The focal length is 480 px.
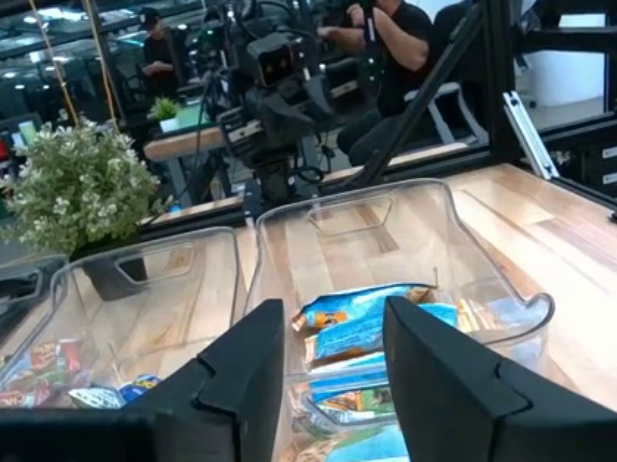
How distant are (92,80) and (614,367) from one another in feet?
12.368

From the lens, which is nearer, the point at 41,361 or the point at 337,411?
the point at 337,411

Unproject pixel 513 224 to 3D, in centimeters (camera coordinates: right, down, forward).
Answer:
(23.4, -0.7, 55.3)

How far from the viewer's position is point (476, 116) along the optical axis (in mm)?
781

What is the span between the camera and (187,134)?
2.014 meters

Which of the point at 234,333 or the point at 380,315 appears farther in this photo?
the point at 380,315

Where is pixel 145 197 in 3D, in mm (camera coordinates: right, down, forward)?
(-199, -40, 572)

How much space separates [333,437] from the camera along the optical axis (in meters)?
0.293

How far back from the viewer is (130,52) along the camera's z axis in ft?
10.755

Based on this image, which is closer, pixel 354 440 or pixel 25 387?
pixel 354 440

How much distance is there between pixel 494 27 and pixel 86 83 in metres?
3.428

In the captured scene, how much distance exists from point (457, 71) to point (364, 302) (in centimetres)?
46.8

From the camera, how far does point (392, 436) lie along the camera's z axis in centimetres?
28.8

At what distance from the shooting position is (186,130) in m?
2.079

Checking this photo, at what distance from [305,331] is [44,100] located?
3.800m

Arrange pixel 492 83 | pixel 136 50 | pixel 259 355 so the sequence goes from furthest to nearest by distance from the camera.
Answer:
pixel 136 50
pixel 492 83
pixel 259 355

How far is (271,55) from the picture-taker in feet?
1.833

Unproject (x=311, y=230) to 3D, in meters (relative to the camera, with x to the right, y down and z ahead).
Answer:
(0.003, -0.001, 0.600)

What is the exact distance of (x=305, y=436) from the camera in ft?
1.003

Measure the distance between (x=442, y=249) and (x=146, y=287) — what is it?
37.0 cm

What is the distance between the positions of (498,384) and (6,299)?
0.720 meters

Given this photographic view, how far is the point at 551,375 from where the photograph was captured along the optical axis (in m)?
0.325

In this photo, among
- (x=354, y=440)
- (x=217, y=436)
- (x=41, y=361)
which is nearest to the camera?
(x=217, y=436)
